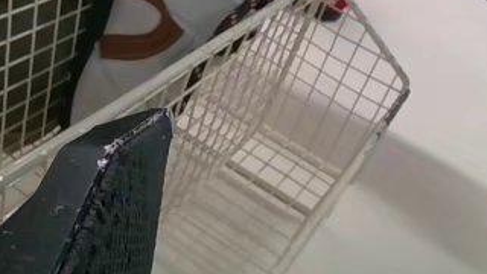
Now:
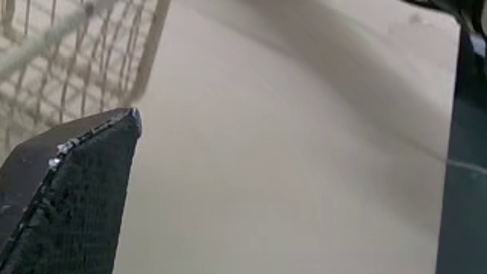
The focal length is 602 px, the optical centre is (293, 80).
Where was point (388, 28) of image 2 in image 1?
out of view
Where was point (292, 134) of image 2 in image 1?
[447, 216]
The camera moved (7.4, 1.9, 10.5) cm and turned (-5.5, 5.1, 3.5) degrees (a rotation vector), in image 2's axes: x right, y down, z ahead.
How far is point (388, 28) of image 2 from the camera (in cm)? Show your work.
In image 1: out of view, so can't triangulate
Depth by eye ~ 45.7 cm
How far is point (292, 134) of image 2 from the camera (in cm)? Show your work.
In image 1: (447, 216)
Lens distortion: small
With the camera's turn undone = (447, 216) rotated by (5.5, -5.1, -3.5) degrees = (395, 147)
Shift in x = 395 - 292 = 103 px
Pixels from centre = 395 - 293 = 102 px
Depth = (focal length * move right - pixels from centre * move ahead) / shift = (602 * 7.4 - 102 * 10.5) / 103 = (4454.8 - 1071) / 103 = 3383.8 / 103 = 32.9 cm
